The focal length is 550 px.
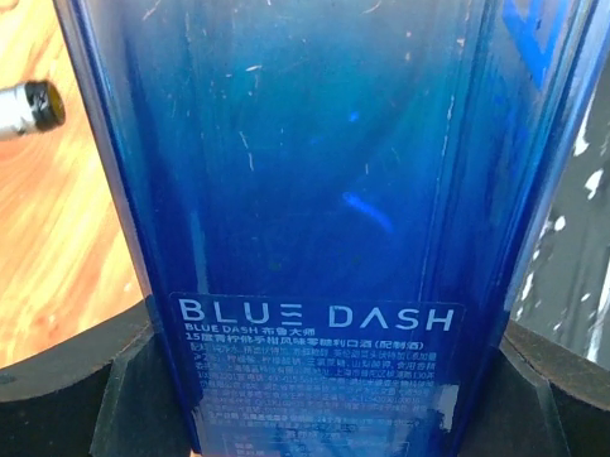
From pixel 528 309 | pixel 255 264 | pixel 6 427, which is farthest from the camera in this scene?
pixel 528 309

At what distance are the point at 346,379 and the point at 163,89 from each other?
0.192 feet

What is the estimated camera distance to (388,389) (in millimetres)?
98

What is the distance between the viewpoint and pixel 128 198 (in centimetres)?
7.5

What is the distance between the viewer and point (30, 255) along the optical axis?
0.368 meters

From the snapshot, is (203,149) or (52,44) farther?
(52,44)

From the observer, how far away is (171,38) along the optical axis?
6.1cm

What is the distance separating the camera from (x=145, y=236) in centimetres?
7.9

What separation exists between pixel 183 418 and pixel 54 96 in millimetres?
245

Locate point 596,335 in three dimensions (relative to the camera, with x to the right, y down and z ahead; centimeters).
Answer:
(20.1, 7.3, 36.5)

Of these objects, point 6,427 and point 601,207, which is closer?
point 6,427

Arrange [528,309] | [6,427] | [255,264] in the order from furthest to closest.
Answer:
1. [528,309]
2. [255,264]
3. [6,427]

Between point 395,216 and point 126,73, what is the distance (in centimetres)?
3.8

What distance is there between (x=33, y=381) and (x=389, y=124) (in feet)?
0.190

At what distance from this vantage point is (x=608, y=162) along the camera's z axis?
39.3cm

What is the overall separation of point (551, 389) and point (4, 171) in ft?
1.286

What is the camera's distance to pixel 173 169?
0.235 ft

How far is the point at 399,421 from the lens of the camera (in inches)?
4.10

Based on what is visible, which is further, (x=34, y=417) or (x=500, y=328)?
(x=500, y=328)

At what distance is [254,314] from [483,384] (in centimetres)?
4.7

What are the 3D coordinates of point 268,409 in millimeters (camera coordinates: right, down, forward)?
(-7, 34, 104)

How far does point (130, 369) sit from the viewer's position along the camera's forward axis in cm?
9.1

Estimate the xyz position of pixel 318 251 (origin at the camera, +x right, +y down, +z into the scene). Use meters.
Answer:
(0.002, 0.003, 0.078)
